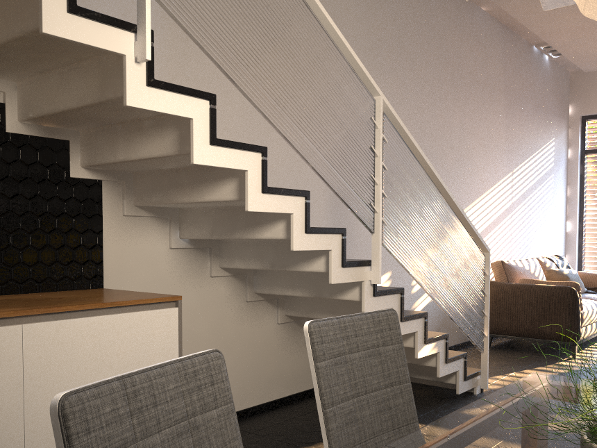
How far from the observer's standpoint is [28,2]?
2.09 meters

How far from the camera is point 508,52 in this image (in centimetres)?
716

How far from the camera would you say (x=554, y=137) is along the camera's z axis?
333 inches

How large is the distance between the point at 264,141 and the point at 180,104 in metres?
1.68

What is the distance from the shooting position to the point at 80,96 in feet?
7.96

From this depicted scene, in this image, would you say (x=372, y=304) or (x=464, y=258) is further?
(x=464, y=258)

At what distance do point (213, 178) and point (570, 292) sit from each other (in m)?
4.22

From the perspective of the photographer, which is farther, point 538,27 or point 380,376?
point 538,27

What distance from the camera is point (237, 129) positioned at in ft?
12.5

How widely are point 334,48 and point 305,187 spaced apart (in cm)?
145

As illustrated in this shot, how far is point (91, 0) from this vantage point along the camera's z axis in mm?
3070

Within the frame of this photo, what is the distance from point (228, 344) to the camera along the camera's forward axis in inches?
146

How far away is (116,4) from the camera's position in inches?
125

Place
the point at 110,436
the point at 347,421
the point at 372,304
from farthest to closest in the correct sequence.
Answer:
1. the point at 372,304
2. the point at 347,421
3. the point at 110,436

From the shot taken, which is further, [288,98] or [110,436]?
[288,98]

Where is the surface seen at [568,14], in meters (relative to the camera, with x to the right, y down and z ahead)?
(2.77, -2.13, 6.38)

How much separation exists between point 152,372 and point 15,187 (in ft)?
6.53

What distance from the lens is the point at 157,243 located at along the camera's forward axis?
333 cm

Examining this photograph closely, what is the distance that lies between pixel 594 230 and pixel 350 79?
710 centimetres

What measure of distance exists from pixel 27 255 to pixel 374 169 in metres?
1.73

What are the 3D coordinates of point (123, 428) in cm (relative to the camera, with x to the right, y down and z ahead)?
(-28, 32, 96)

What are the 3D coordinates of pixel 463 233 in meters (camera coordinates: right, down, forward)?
(1.10, 0.06, 4.07)

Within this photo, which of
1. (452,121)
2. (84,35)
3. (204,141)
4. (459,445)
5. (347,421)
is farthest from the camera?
(452,121)
